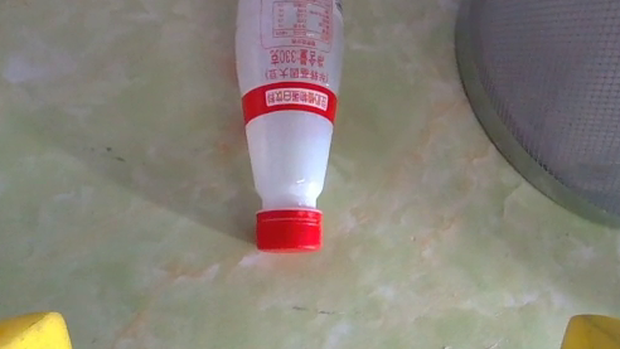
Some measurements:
The range from the camera to the red cap is 22.0 cm.
The red cap is approximately 1.9 cm in width.
